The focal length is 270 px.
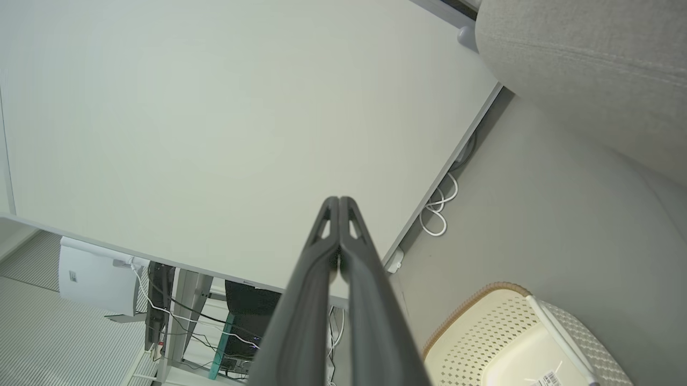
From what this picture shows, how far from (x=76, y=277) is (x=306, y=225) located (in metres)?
0.87

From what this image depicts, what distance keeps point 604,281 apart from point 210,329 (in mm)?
1771

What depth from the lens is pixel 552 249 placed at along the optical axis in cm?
49.6

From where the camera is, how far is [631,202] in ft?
1.30

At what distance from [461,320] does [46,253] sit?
3.19 meters

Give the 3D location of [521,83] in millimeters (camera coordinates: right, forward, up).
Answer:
(227, 322, 135)

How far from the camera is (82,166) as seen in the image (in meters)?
0.70

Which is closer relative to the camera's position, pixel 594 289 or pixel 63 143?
pixel 594 289

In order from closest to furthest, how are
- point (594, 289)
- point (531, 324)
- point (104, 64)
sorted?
point (594, 289) < point (531, 324) < point (104, 64)

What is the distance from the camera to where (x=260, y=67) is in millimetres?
618

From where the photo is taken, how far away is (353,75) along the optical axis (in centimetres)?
64.1

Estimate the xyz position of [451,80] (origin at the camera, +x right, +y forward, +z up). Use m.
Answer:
(0.281, 0.663, 0.282)

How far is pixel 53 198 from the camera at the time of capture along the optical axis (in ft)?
2.43

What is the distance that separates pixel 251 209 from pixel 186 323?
0.93 meters

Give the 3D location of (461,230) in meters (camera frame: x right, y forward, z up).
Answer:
(0.344, 0.742, -0.111)

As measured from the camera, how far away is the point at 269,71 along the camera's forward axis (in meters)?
0.62

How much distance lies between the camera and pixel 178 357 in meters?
1.53

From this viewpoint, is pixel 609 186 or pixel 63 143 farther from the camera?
pixel 63 143

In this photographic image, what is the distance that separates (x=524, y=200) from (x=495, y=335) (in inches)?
11.77

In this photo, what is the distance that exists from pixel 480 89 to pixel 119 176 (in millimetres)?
1016

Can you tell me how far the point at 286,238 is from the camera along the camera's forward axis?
87.2cm

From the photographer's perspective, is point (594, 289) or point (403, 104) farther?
point (403, 104)

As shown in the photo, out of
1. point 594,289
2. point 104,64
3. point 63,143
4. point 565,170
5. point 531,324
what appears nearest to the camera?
point 594,289
